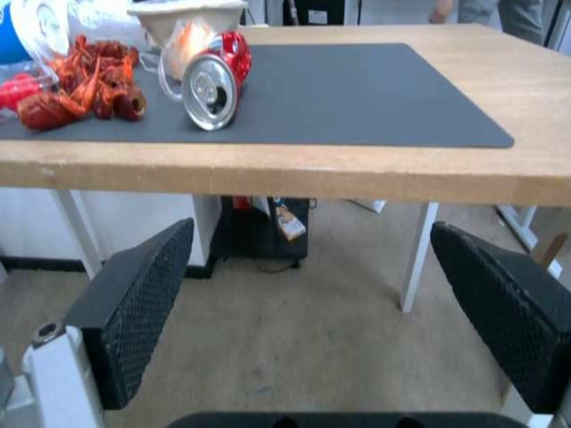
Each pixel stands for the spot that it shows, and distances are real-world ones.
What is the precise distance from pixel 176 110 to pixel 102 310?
0.967ft

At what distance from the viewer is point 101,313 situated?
0.217 ft

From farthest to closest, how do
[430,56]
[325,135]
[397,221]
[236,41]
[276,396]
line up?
[397,221]
[276,396]
[430,56]
[236,41]
[325,135]

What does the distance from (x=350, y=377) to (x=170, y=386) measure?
0.568m

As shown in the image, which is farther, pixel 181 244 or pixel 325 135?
pixel 325 135

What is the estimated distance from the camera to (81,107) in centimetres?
30.9

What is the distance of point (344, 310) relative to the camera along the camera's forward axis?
110.3 centimetres

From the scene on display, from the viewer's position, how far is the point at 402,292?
42.21 inches

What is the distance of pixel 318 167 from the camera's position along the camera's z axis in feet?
0.740

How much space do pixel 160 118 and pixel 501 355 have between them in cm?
32.4

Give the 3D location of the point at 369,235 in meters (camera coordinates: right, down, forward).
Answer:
(0.391, 0.067, 1.401)

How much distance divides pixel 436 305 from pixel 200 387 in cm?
88.6

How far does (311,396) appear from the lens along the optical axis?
87.9cm

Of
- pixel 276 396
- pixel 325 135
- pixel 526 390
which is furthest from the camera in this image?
pixel 276 396

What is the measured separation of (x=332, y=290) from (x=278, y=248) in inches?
10.26

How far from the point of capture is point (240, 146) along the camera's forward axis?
25.4 centimetres

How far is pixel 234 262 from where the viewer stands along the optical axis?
127.8 cm

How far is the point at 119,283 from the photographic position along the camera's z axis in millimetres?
75

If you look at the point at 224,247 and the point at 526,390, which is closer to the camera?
the point at 526,390

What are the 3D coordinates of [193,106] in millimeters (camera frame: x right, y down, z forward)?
(-91, -79, 276)

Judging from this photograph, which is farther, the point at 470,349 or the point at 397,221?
the point at 397,221

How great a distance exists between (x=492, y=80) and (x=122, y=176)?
1.411ft

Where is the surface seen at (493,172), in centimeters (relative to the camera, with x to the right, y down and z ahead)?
(15.1, -2.5, 21.2)
